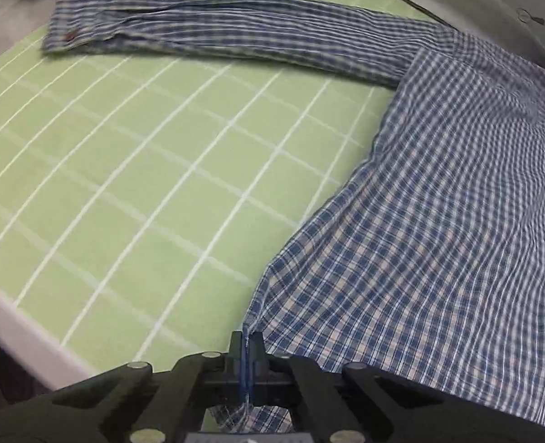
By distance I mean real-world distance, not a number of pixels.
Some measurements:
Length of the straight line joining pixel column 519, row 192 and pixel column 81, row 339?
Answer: Roughly 0.373 m in a straight line.
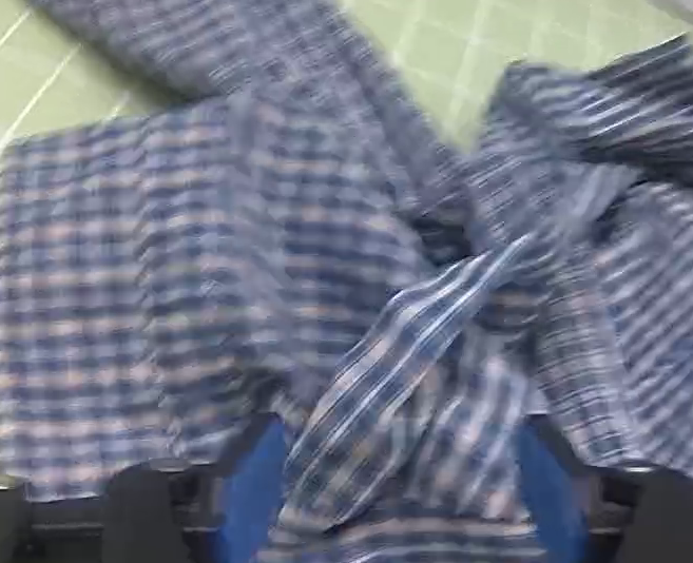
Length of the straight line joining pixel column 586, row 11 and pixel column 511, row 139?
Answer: Roughly 0.200 m in a straight line.
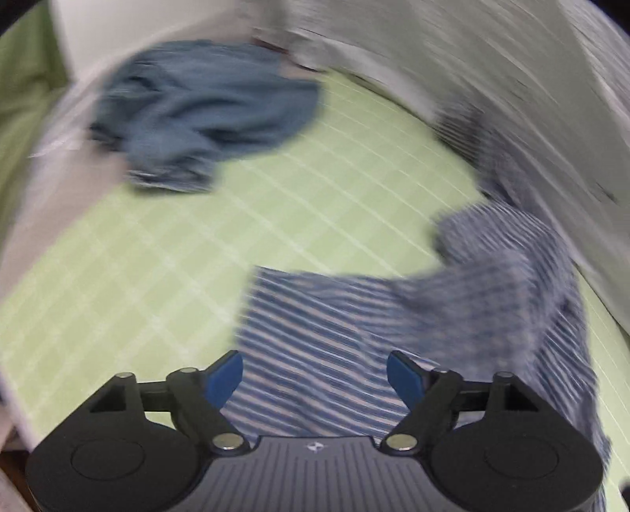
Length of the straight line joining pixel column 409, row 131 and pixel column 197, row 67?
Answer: Roughly 0.322 m in a straight line.
